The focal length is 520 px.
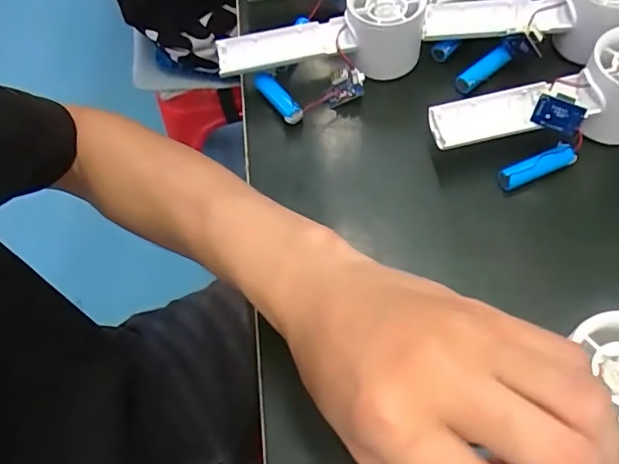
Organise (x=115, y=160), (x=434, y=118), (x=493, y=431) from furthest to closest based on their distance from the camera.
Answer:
(x=434, y=118)
(x=115, y=160)
(x=493, y=431)

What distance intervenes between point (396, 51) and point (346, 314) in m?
0.26

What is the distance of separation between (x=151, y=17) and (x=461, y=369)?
30.16 inches

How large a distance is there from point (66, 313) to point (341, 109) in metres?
0.25

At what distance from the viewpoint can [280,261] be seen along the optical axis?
0.23m

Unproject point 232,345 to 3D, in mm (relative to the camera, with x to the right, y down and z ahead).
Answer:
(-77, 113, 514)

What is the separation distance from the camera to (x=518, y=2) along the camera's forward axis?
397 millimetres

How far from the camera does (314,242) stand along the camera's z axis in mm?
233

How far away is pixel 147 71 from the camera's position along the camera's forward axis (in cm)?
88.4

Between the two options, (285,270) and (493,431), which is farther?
(285,270)

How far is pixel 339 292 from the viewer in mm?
205

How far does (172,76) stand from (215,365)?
55.0 centimetres

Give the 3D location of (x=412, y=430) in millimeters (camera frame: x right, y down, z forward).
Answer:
(30, 58, 150)

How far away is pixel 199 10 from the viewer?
2.405ft

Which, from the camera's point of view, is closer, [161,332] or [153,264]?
[161,332]

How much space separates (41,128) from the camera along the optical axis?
32.3 cm

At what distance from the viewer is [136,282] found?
0.56m

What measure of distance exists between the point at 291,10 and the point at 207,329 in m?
0.32

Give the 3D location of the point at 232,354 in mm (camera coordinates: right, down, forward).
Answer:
(-76, 121, 509)

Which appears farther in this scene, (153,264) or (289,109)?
(153,264)

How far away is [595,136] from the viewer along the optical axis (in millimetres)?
357

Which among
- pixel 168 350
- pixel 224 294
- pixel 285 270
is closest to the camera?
pixel 285 270

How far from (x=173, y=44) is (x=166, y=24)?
29mm
